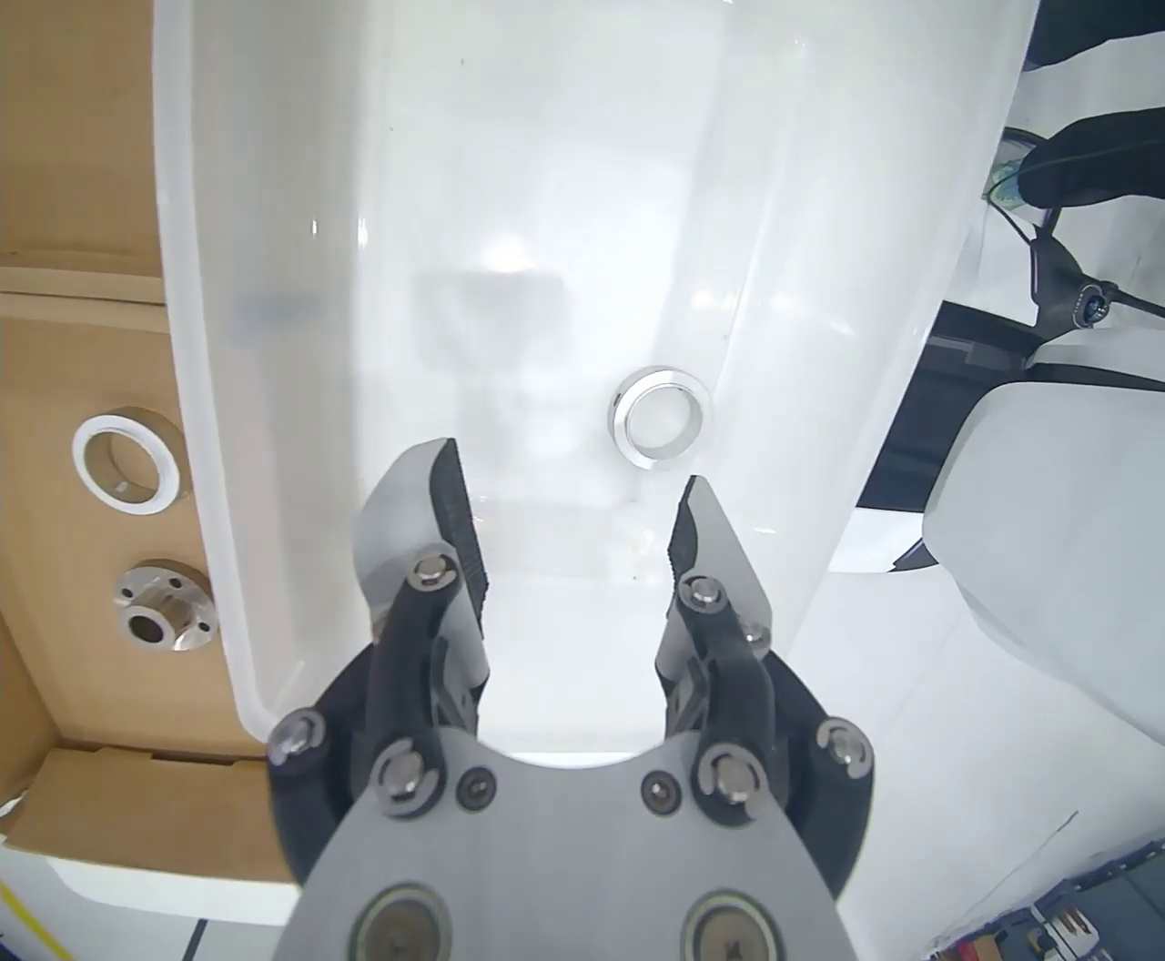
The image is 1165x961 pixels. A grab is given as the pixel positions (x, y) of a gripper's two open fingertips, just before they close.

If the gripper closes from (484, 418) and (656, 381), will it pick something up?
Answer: No

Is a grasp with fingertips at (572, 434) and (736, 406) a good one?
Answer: Yes

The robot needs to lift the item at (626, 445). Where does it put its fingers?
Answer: [[609, 468], [706, 357]]

